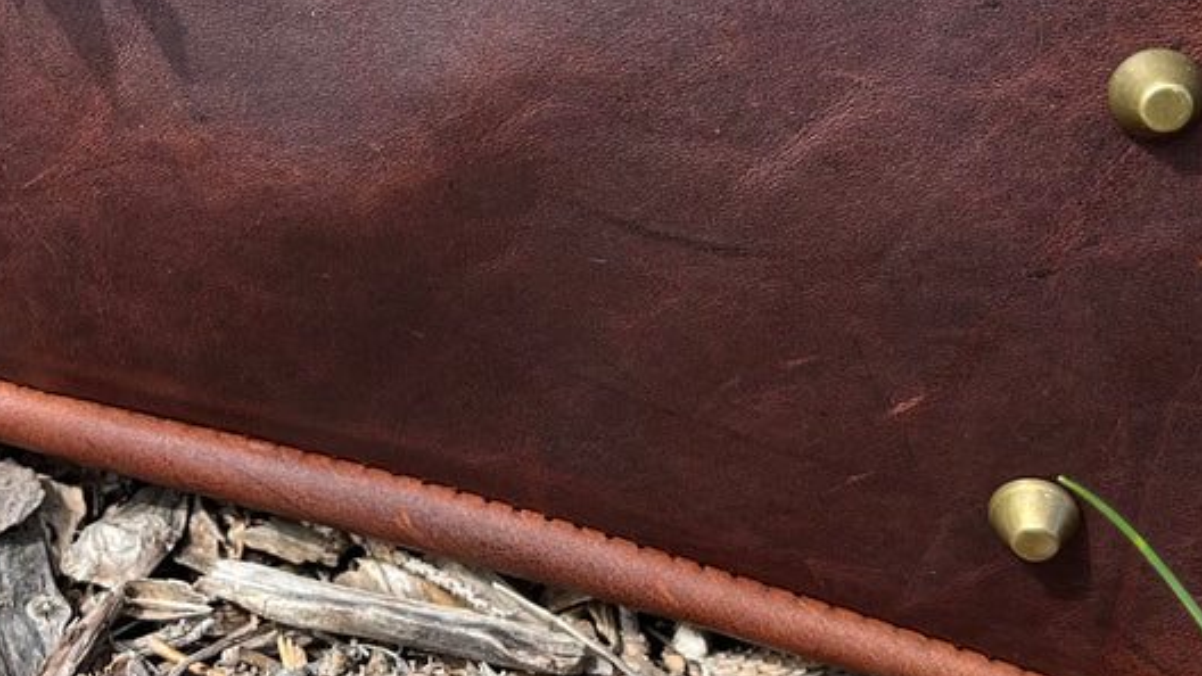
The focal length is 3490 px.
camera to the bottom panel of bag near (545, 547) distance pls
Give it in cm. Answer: 46.6 cm
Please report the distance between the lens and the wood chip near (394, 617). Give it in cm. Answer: 48.4 cm
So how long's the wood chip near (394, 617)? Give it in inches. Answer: 2.1 in
